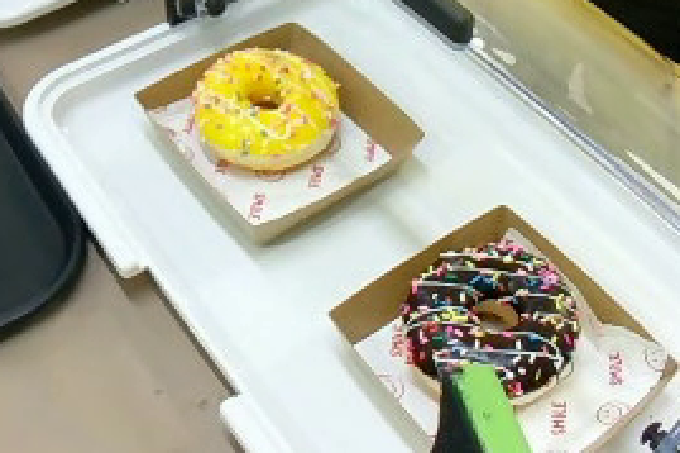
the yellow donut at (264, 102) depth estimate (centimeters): 58
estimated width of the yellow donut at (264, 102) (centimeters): 9
